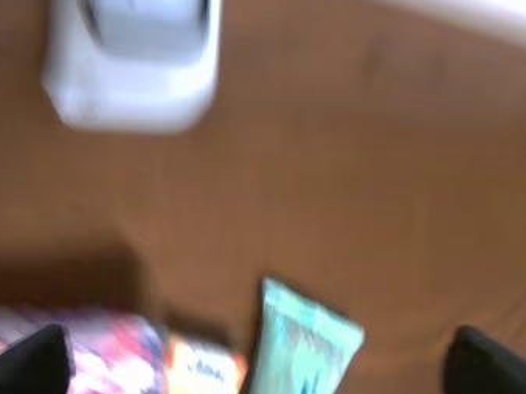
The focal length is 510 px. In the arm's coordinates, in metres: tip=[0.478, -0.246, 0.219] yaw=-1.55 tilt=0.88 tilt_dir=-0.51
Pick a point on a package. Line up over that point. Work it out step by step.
Package: pixel (207, 369)
Where the gripper would land: (61, 329)
Gap right in the image ≈ 0.092 m
Gap up in the image ≈ -0.024 m
Image right, in the arm's axes = (cos(yaw), sin(yaw)) = (cos(-1.55), sin(-1.55)) = (0.021, -1.000)
Image up, in the arm's axes = (-sin(yaw), cos(yaw)) = (1.000, 0.021)
Move = gap right × image right + gap up × image up = 0.092 × (0.021, -1.000) + (-0.024) × (1.000, 0.021) = (-0.022, -0.093) m
Target = tip + move = (0.478, -0.246) + (-0.022, -0.093) = (0.456, -0.339) m
Distance to move = √((-0.022)² + (-0.093)²) = 0.096 m
Lined up to begin with (within 0.02 m)? 0.096 ≥ 0.02, so no
